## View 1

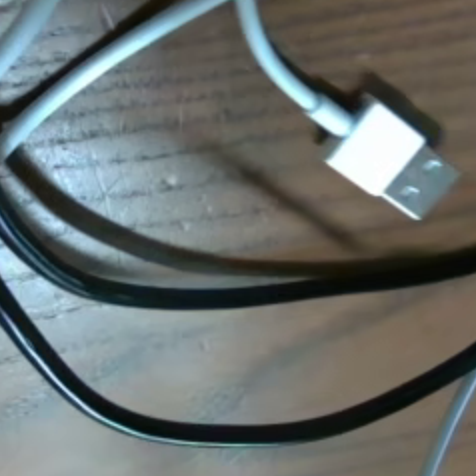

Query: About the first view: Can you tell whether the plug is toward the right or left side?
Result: right
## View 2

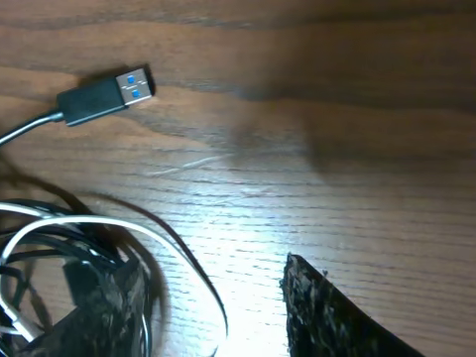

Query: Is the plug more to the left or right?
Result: left
